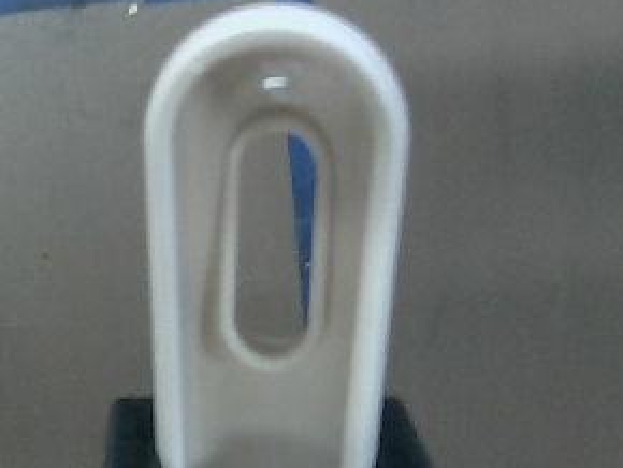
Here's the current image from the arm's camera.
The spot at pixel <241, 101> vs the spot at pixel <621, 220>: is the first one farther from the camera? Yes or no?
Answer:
no
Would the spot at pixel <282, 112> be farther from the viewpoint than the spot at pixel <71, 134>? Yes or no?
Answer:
no
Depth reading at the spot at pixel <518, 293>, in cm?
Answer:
Measured from the camera, the spot at pixel <518, 293> is 27.7 centimeters away.
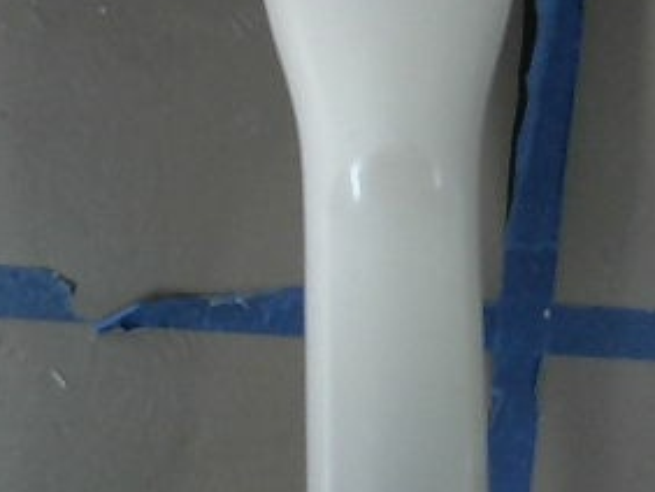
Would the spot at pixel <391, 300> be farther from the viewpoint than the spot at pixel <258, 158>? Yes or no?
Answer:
no
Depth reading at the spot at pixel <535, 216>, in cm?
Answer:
Measured from the camera, the spot at pixel <535, 216> is 19.6 centimeters away.
